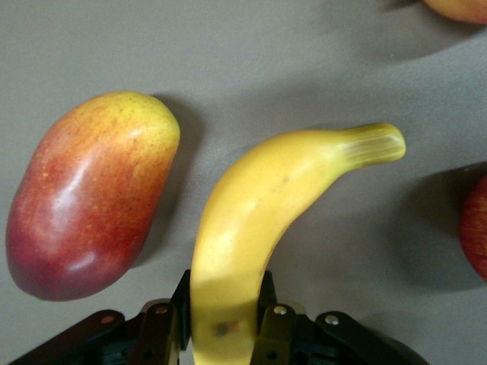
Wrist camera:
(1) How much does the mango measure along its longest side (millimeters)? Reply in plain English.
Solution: close to 112 mm
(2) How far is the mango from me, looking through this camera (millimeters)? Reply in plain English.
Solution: Depth: 127 mm.
